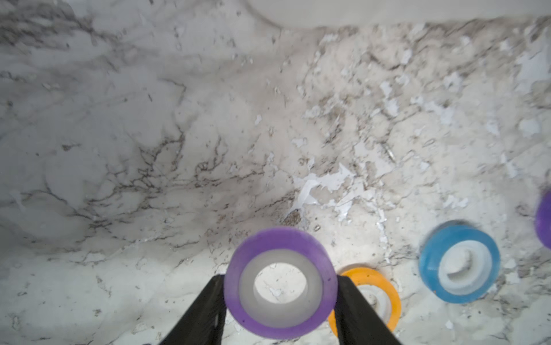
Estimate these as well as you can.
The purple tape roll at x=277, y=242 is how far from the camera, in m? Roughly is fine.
Close to 0.08 m.

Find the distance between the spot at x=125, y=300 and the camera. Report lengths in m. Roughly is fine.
0.14 m from the camera.

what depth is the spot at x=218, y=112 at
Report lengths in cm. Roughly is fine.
It's 12 cm away.

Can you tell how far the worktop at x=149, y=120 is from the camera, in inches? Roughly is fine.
I'd say 5 in.

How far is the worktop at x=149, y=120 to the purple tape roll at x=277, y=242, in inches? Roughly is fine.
Straight line: 4 in.

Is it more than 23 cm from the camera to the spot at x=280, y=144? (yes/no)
No

